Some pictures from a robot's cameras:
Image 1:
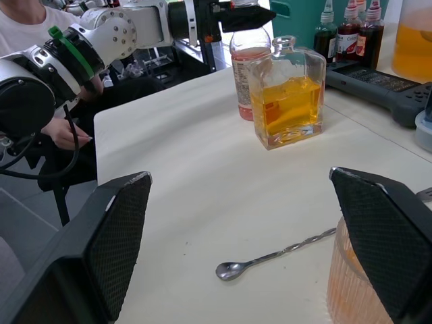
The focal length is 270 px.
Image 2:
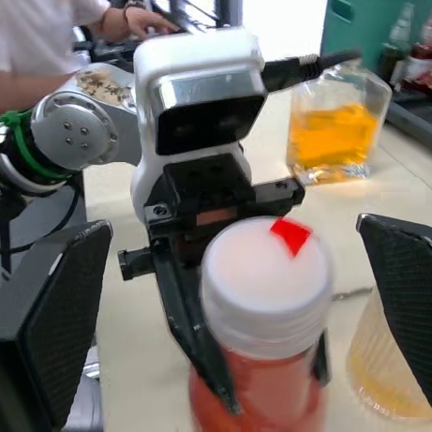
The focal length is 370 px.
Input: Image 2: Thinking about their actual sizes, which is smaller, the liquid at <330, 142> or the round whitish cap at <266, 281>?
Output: The round whitish cap
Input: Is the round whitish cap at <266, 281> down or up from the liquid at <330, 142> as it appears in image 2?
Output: Down
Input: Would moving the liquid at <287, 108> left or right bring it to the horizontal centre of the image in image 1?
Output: Left
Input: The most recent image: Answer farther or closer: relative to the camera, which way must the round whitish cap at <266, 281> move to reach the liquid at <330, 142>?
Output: Farther
